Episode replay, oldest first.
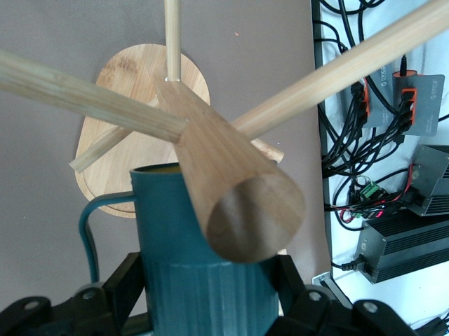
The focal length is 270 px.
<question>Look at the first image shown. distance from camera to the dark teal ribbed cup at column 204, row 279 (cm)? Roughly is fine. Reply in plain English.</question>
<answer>The dark teal ribbed cup at column 204, row 279 sits 12 cm from the camera.</answer>
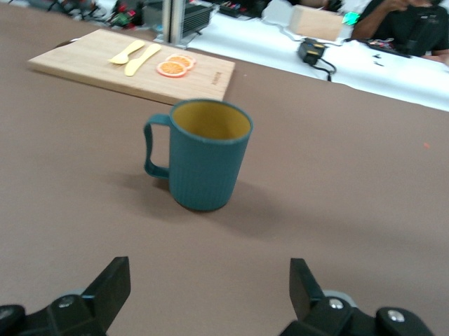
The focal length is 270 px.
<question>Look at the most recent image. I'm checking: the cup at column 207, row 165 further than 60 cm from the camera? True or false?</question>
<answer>false</answer>
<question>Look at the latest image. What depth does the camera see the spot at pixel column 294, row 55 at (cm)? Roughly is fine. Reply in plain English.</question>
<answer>The image puts the spot at pixel column 294, row 55 at a depth of 88 cm.</answer>
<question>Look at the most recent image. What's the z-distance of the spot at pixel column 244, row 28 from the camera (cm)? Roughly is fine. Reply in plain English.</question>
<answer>The range from the camera to the spot at pixel column 244, row 28 is 103 cm.</answer>
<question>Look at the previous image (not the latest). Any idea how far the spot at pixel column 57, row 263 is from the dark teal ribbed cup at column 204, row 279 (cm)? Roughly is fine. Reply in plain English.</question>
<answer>A string stretched from the spot at pixel column 57, row 263 to the dark teal ribbed cup at column 204, row 279 would measure 35 cm.</answer>
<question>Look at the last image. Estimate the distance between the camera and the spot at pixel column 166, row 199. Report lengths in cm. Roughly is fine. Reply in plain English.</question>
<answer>Relative to the camera, the spot at pixel column 166, row 199 sits at a depth of 30 cm.</answer>
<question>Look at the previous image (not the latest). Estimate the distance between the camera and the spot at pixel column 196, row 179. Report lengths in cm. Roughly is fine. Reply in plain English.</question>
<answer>The estimated depth of the spot at pixel column 196, row 179 from the camera is 7 cm.</answer>
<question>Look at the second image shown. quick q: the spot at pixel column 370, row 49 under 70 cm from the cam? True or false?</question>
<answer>false</answer>
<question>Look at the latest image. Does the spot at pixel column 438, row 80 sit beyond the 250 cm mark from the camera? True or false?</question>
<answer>false</answer>
